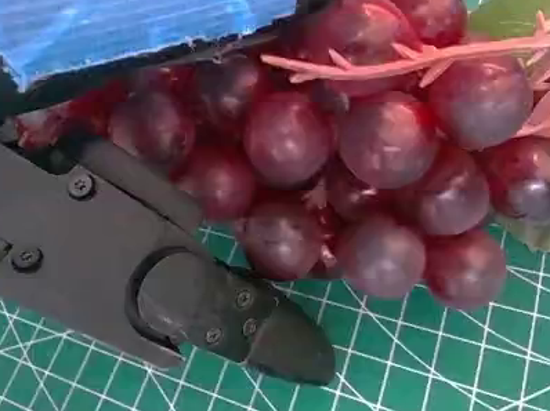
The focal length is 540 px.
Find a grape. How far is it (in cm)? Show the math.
Position in the image: (382, 159)
Edges: (372, 95), (403, 186)
Span in the image = √((403 − 372)² + (186 − 95)²) = 96 px
True span ≈ 1.8 cm
Distance = focal length × true span ÷ span in the image = 540 × 1.8 ÷ 96 = 10.1 cm
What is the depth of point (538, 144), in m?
0.10
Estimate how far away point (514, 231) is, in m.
0.12
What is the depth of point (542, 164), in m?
0.10
